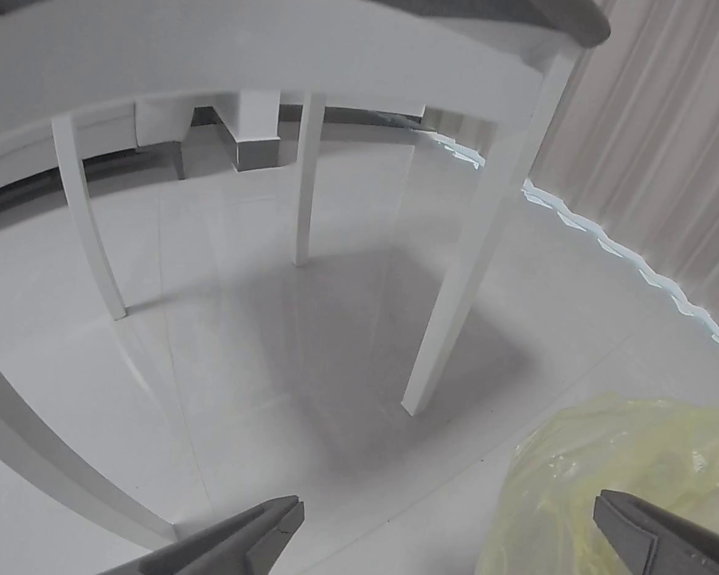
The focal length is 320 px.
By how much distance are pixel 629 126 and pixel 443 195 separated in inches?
32.96

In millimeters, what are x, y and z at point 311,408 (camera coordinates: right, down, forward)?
(-67, 153, 397)

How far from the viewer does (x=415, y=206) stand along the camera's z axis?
3.173ft

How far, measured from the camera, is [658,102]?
832mm

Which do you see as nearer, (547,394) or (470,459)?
(470,459)

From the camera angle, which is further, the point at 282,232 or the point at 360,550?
the point at 282,232

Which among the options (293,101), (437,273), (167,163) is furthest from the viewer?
(293,101)

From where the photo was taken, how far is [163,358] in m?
0.437

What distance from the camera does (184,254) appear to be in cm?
64.0

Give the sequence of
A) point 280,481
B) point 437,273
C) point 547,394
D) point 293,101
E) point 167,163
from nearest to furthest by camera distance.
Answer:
point 280,481
point 547,394
point 437,273
point 167,163
point 293,101

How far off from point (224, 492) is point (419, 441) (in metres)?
0.239

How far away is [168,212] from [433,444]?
0.805 m

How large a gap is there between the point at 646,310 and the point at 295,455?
40.80 inches

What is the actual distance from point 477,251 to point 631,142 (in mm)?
1337

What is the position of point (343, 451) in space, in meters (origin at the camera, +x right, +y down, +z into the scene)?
(-0.026, 0.192, 0.353)

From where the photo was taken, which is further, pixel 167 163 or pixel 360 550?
pixel 167 163

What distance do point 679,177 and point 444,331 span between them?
4.280ft

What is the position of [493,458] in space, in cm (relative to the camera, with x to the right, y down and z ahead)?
(16.8, 22.2, 35.1)

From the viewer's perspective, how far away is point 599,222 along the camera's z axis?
1.154 m

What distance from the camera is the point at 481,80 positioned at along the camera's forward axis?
0.151 m

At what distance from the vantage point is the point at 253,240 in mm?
702

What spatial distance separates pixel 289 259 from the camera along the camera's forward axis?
0.660 metres

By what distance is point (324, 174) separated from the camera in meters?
1.073
